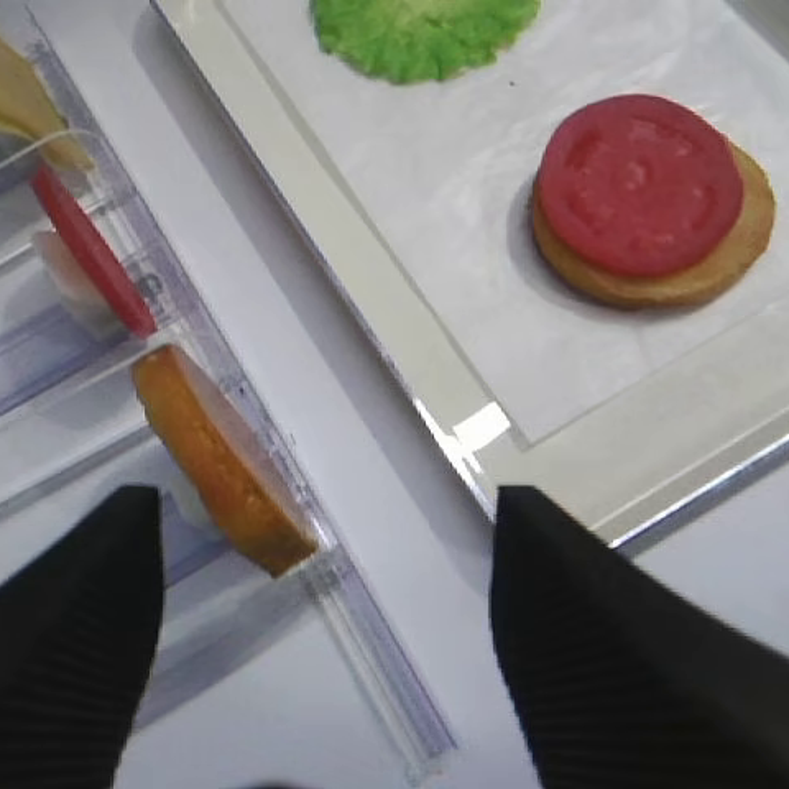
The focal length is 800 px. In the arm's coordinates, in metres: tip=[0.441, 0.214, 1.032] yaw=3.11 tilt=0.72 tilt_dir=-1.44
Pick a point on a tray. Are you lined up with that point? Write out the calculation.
Tray: pixel (748, 393)
Going straight down, the gripper lands at: (399, 602)
Gap right in the picture ≈ 0.145 m
Gap up in the picture ≈ 0.081 m
Picture right, in the arm's axes = (cos(yaw), sin(yaw)) = (cos(3.11), sin(3.11)) = (-1.000, 0.032)
Picture up, in the arm's axes = (-sin(yaw), cos(yaw)) = (-0.032, -1.000)
Move = gap right × picture right + gap up × picture up = 0.145 × (-1.000, 0.032) + 0.081 × (-0.032, -1.000) = (-0.148, -0.076) m
New position = tip + move = (0.441, 0.214) + (-0.148, -0.076) = (0.293, 0.138) m
Length of the move = √((-0.148)² + (-0.076)²) = 0.166 m
Lined up (within 0.02 m)? 0.166 ≥ 0.02, so no
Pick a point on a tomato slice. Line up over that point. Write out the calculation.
Tomato slice: pixel (640, 176)
Going straight down, the gripper lands at: (399, 602)
Gap right in the picture ≈ 0.109 m
Gap up in the picture ≈ 0.171 m
Picture right, in the arm's axes = (cos(yaw), sin(yaw)) = (cos(3.11), sin(3.11)) = (-1.000, 0.032)
Picture up, in the arm's axes = (-sin(yaw), cos(yaw)) = (-0.032, -1.000)
Move = gap right × picture right + gap up × picture up = 0.109 × (-1.000, 0.032) + 0.171 × (-0.032, -1.000) = (-0.114, -0.168) m
New position = tip + move = (0.441, 0.214) + (-0.114, -0.168) = (0.327, 0.046) m
Length of the move = √((-0.114)² + (-0.168)²) = 0.203 m
Lined up to begin with (within 0.02 m)? 0.203 ≥ 0.02, so no
